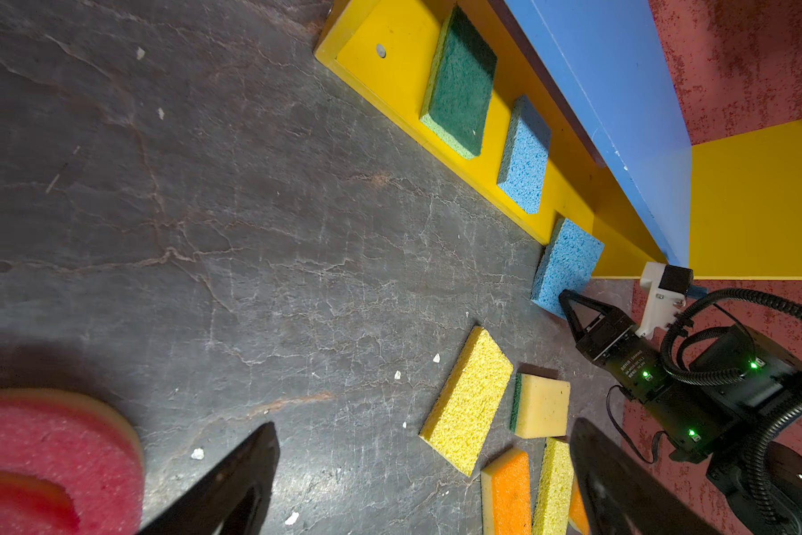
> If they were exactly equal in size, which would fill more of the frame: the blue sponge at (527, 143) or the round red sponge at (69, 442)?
the round red sponge
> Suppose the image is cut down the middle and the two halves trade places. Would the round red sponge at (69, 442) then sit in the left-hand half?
no
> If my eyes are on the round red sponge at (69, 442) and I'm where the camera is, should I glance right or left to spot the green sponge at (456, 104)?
right
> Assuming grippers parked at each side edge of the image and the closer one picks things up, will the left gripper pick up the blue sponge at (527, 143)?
no
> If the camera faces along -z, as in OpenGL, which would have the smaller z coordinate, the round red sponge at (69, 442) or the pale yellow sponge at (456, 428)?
the pale yellow sponge
